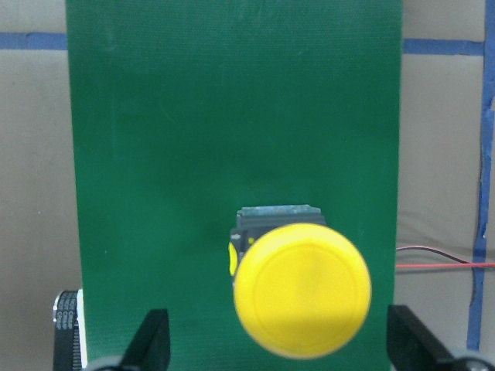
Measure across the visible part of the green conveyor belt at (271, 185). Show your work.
Real size: about 14.7 cm
Endpoints: (76, 185), (397, 185)
Size in the image = 397 - 76 = 321 px
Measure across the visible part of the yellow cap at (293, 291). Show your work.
Real size: about 4.9 cm
Endpoints: (234, 291), (370, 291)
Size in the image = 370 - 234 = 136 px
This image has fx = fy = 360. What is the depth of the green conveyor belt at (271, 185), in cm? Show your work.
Distance = focal length * real size / size in the image = 360 * 14.7 / 321 = 16.5 cm
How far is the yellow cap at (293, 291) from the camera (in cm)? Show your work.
Distance = focal length * real size / size in the image = 360 * 4.9 / 136 = 13.0 cm
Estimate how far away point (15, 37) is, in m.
0.220
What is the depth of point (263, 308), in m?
0.123
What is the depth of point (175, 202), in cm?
16.5
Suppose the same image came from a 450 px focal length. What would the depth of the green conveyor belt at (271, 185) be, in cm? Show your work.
Distance = focal length * real size / size in the image = 450 * 14.7 / 321 = 20.6 cm
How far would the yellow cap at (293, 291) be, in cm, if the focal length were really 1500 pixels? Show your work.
Distance = focal length * real size / size in the image = 1500 * 4.9 / 136 = 54.0 cm
